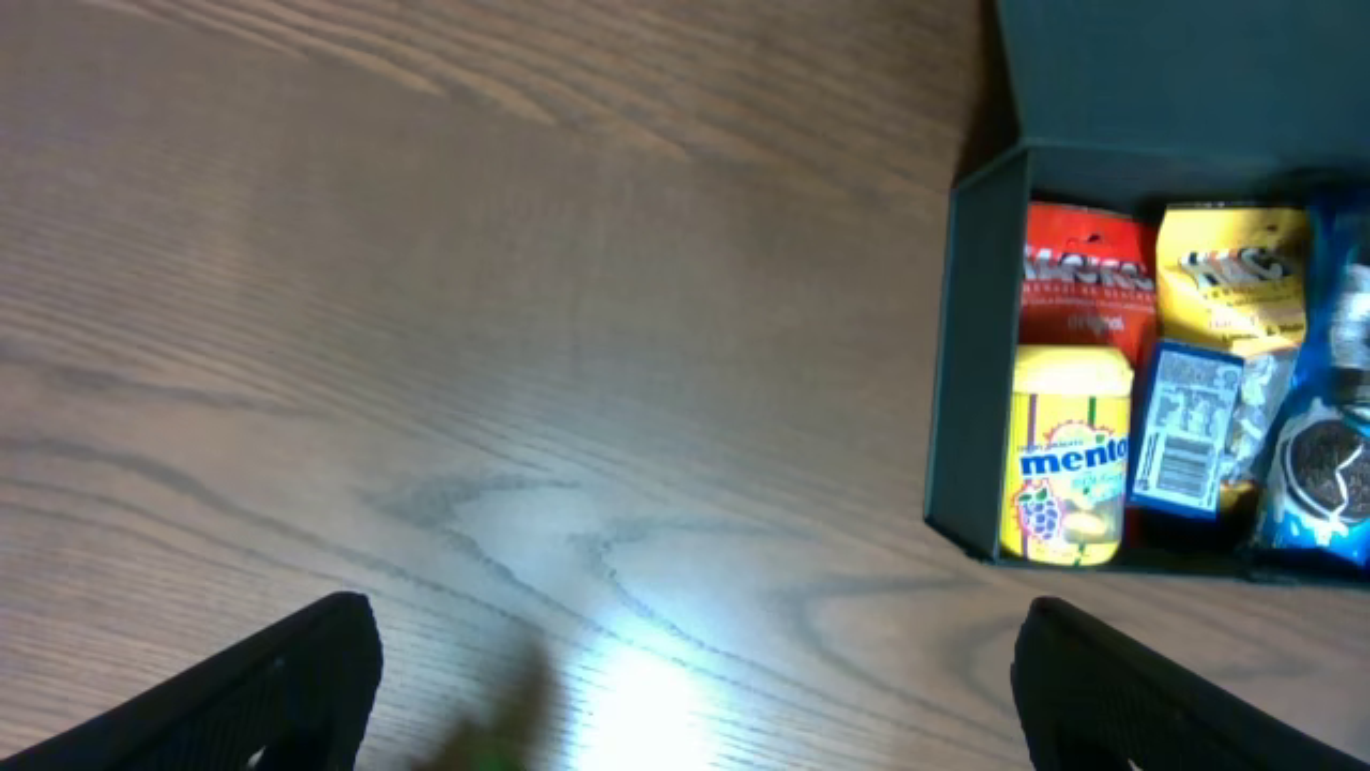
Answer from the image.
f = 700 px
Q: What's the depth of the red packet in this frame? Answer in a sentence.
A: The distance from the camera to the red packet comes out to 0.344 metres.
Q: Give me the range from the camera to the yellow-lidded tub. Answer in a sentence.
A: The image puts the yellow-lidded tub at a depth of 0.287 metres.
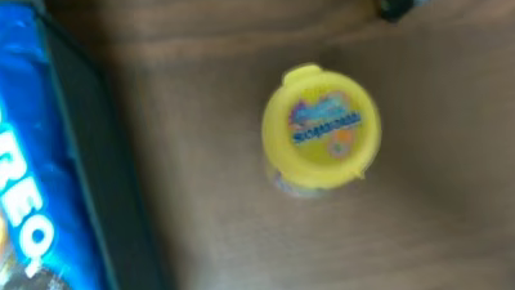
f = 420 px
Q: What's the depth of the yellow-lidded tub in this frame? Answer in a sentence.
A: The distance from the camera to the yellow-lidded tub comes out to 0.193 metres.
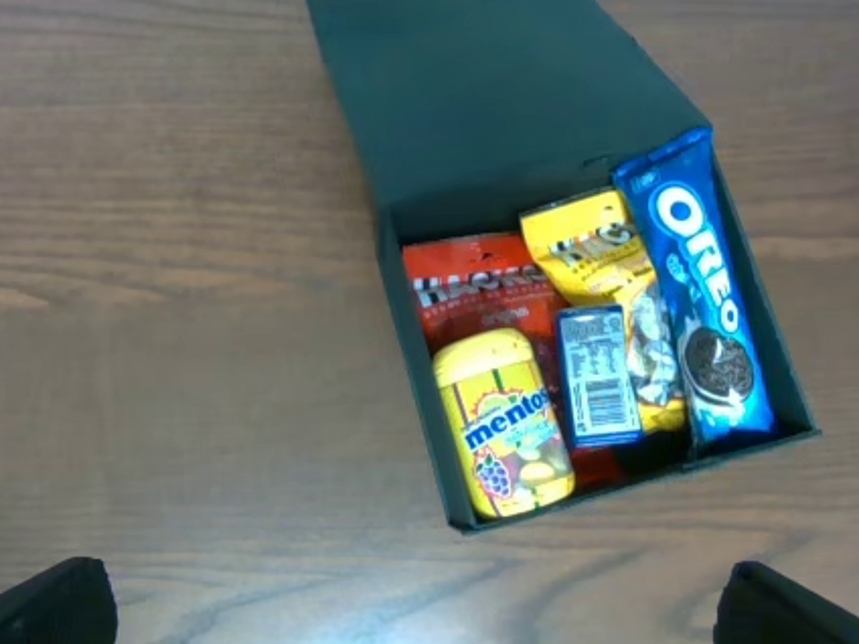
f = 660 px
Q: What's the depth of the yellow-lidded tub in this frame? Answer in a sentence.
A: The distance from the camera to the yellow-lidded tub comes out to 0.328 metres.
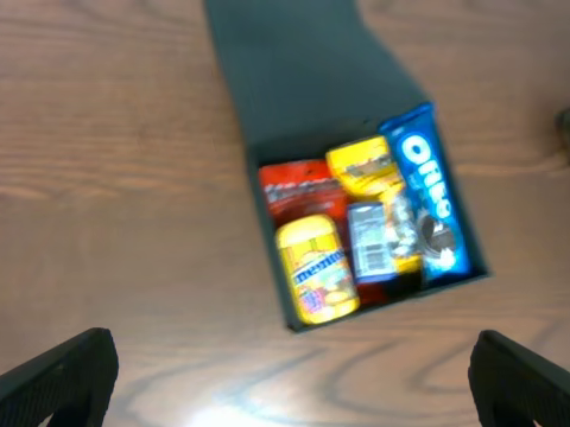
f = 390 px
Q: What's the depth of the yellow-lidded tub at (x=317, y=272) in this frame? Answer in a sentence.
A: The distance from the camera to the yellow-lidded tub at (x=317, y=272) comes out to 0.337 metres.
